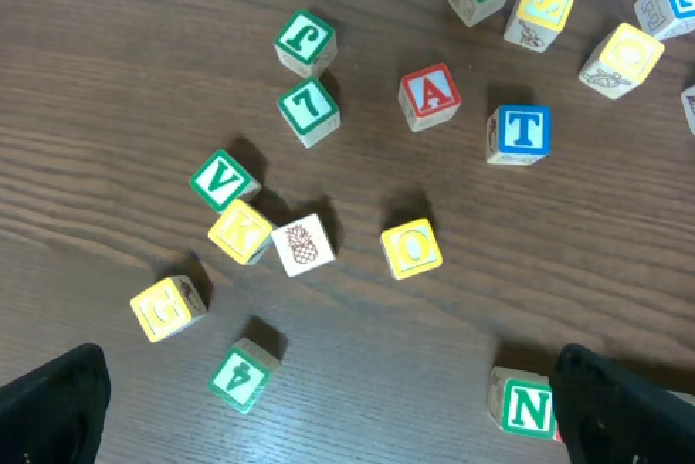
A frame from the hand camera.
Q: Before I do anything, I need to know how wide the blank yellow cube at column 169, row 307 is. I need it in m.
A: 0.039 m
Q: Not the length, the width: how wide is the yellow-faced cube at column 409, row 241 in m?
A: 0.031 m
Q: I'd like to know the distance between the blank yellow cube at column 169, row 307 and the yellow-faced cube at column 409, row 241. I need it in m.
A: 0.150 m
